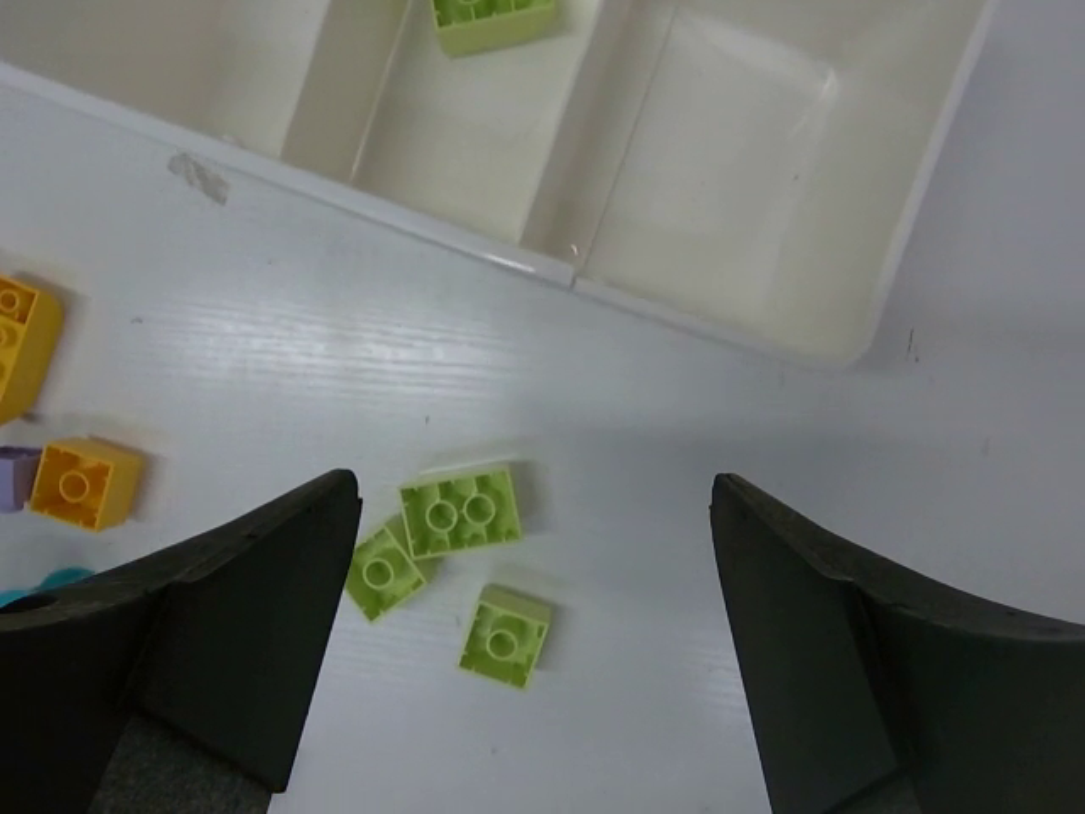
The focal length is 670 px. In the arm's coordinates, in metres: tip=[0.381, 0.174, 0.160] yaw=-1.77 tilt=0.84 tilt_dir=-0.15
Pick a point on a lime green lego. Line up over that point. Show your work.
Lime green lego: at (472, 26)
Going straight down, the gripper lands at: (567, 436)
Gap right in the picture ≈ -0.036 m
Gap up in the picture ≈ 0.163 m
Picture right, in the arm's axes = (cos(yaw), sin(yaw)) = (cos(-1.77), sin(-1.77)) = (-0.198, -0.980)
Picture up, in the arm's axes = (-sin(yaw), cos(yaw)) = (0.980, -0.198)
Move = gap right × picture right + gap up × picture up = -0.036 × (-0.198, -0.980) + 0.163 × (0.980, -0.198) = (0.167, 0.003) m
Target = tip + move = (0.381, 0.174) + (0.167, 0.003) = (0.548, 0.177) m
Length of the move = √(0.167² + 0.003²) = 0.167 m
Already lined up (within 0.02 m)? 0.167 ≥ 0.02, so no
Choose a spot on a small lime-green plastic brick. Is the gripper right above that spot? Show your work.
Small lime-green plastic brick: at (511, 623)
Going straight down, the gripper lands at: (567, 436)
Gap right in the picture ≈ -0.023 m
Gap up in the picture ≈ -0.078 m
Picture right, in the arm's axes = (cos(yaw), sin(yaw)) = (cos(-1.77), sin(-1.77)) = (-0.198, -0.980)
Picture up, in the arm's axes = (-sin(yaw), cos(yaw)) = (0.980, -0.198)
Move = gap right × picture right + gap up × picture up = -0.023 × (-0.198, -0.980) + (-0.078) × (0.980, -0.198) = (-0.072, 0.038) m
Target = tip + move = (0.381, 0.174) + (-0.072, 0.038) = (0.309, 0.212) m
Length of the move = √((-0.072)² + 0.038²) = 0.081 m
Lined up (within 0.02 m)? 0.081 ≥ 0.02, so no
